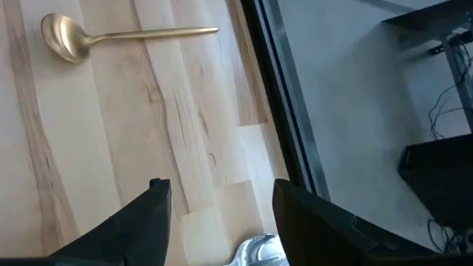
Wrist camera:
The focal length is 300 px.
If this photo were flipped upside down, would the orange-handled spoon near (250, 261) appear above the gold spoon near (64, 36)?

Yes.

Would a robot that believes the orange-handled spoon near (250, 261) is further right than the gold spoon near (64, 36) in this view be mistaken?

No.

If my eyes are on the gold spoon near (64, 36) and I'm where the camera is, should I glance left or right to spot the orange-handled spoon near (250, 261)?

Right.

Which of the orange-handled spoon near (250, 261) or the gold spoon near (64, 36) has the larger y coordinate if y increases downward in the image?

The orange-handled spoon.

